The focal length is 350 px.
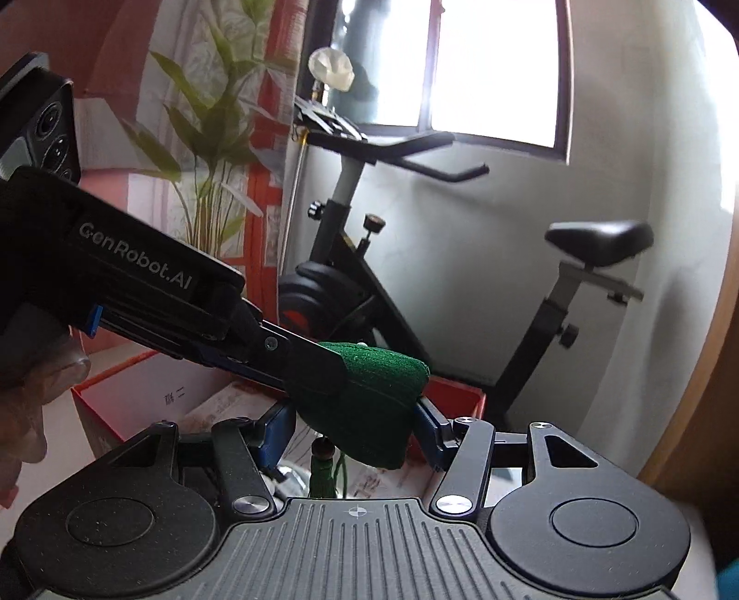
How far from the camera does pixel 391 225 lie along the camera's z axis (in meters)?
1.082

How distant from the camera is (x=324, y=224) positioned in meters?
0.878

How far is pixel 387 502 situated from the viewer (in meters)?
0.064

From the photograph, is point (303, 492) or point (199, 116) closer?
point (303, 492)

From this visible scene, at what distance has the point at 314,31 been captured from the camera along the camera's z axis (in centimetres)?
100.7

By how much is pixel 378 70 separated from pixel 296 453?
1.403m

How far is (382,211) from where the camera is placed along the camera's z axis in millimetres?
1089

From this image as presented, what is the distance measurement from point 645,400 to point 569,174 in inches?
24.69

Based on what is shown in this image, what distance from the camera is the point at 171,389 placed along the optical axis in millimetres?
326

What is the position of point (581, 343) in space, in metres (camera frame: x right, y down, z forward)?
(0.656, 0.060, 0.845)

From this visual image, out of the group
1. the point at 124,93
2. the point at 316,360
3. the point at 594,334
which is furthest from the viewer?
the point at 594,334

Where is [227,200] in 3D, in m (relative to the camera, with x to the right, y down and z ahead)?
(-0.264, -0.253, 0.645)

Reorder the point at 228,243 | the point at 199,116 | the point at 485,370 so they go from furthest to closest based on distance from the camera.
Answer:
the point at 485,370 → the point at 228,243 → the point at 199,116

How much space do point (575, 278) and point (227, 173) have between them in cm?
73.7

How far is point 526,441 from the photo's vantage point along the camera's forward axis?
0.089 metres

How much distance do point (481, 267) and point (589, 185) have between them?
16.30 inches

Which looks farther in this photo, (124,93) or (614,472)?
(124,93)

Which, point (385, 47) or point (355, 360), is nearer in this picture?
point (355, 360)

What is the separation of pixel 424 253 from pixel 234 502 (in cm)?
104.5

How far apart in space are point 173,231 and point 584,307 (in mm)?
1028

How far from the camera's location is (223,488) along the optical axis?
6.7cm

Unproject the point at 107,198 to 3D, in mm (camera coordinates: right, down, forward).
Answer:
(-405, -202, 427)

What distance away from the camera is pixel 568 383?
2.918ft
